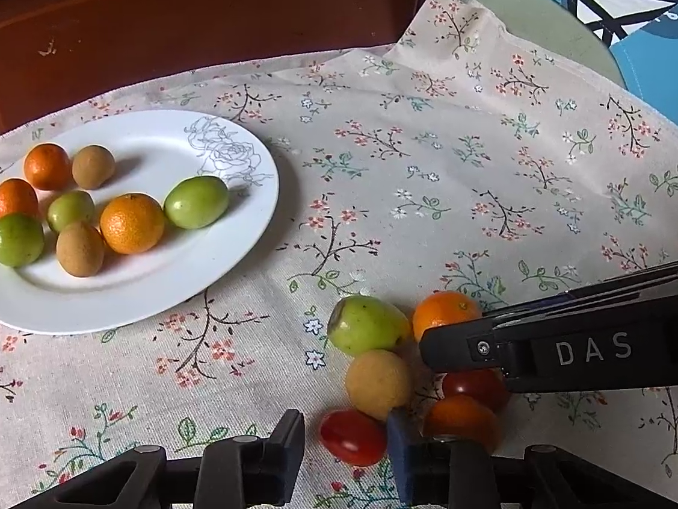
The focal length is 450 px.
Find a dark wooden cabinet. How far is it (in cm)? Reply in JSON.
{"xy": [191, 15], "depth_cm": 30.7}
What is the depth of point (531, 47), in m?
0.322
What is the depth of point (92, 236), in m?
0.198
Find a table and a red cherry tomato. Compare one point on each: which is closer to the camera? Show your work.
Table: at (468, 184), depth ≈ 30.6 cm
Red cherry tomato: at (352, 437), depth ≈ 16.6 cm
Depths: 16.6 < 30.6
Closer to the camera: red cherry tomato
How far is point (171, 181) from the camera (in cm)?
26.4
